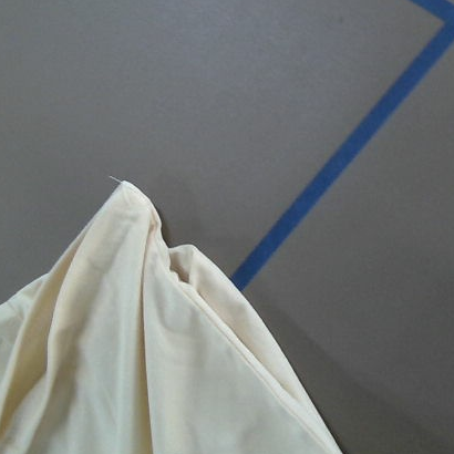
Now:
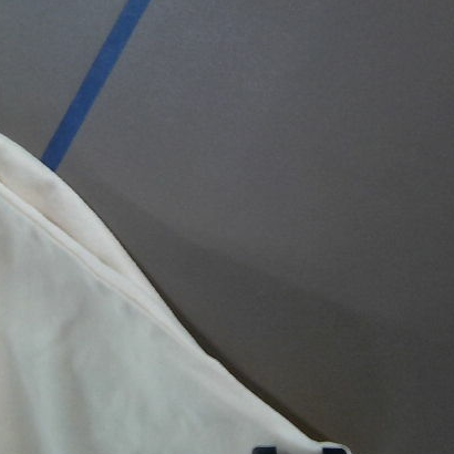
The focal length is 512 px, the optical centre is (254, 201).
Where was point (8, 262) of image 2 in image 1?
[203, 369]
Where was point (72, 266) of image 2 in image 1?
[259, 386]
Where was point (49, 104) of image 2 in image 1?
[245, 235]
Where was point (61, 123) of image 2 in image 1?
[254, 254]
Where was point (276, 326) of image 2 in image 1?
out of view
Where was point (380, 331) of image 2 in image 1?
out of view
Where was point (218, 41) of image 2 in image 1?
[402, 217]
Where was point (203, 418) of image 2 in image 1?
out of view
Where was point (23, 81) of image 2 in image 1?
[224, 210]
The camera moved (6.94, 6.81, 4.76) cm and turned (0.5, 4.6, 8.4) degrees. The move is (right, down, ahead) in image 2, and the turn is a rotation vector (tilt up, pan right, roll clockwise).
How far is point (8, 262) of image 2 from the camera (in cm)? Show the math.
In image 1: (203, 369)
Lens distortion: small
Without the rotation = (203, 369) rotated by (-0.5, -4.6, -8.4) degrees = (187, 384)
Shift in x = 187 - 8 = 179 px
Pixels from centre = 187 - 254 = -67 px
Depth = (focal length * move right - pixels from centre * move ahead) / shift = (512 * 6.94 - (-67) * 4.76) / 179 = (3553.28 - (-318.92)) / 179 = 3872.2 / 179 = 21.6 cm
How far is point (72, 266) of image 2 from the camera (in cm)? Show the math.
In image 1: (259, 386)
Lens distortion: small
Without the rotation = (259, 386) rotated by (-0.5, -4.6, -8.4) degrees = (245, 391)
Shift in x = 245 - 72 = 173 px
Pixels from centre = 245 - 254 = -9 px
Depth = (focal length * move right - pixels from centre * move ahead) / shift = (512 * 6.94 - (-9) * 4.76) / 173 = (3553.28 - (-42.84)) / 173 = 3596.12 / 173 = 20.8 cm
